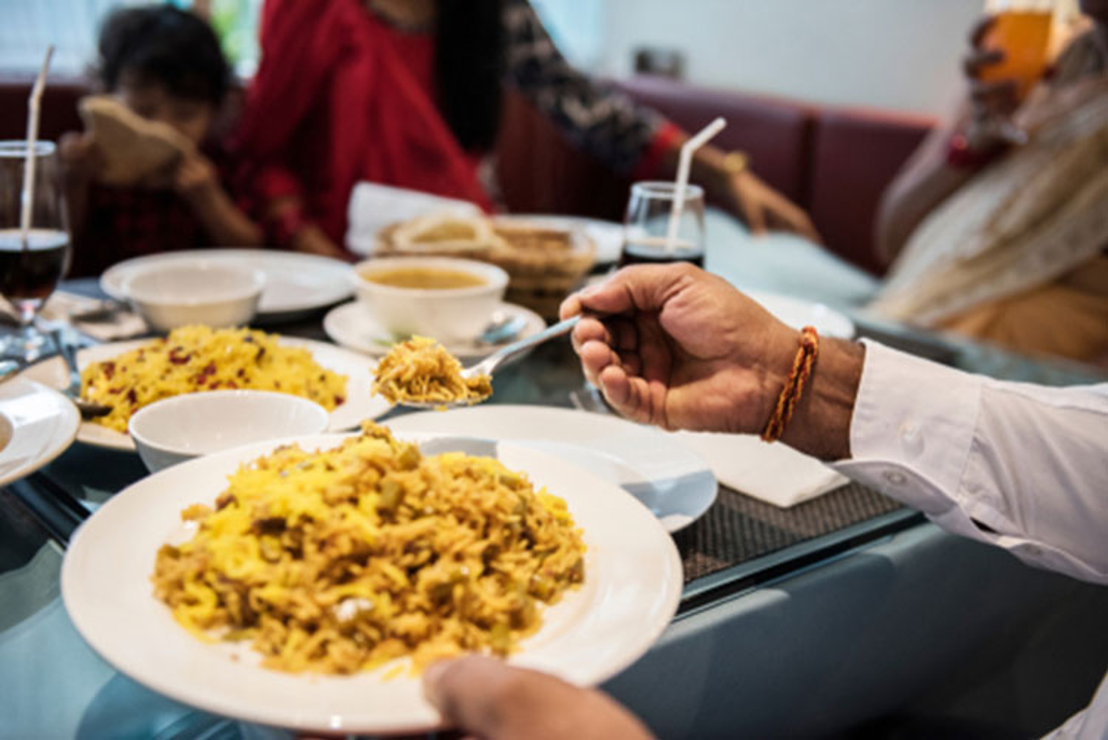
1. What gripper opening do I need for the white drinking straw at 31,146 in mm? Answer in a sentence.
That'd be about 5 mm.
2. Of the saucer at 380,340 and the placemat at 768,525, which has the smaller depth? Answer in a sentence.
The placemat is nearer.
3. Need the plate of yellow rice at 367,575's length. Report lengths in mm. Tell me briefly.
Roughly 275 mm.
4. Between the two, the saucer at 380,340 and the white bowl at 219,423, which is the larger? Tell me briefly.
The saucer, at its longest.
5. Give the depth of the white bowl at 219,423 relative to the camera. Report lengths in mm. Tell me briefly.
Around 681 mm.
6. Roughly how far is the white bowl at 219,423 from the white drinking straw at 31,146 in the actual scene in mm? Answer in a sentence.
It comes to 284 mm.
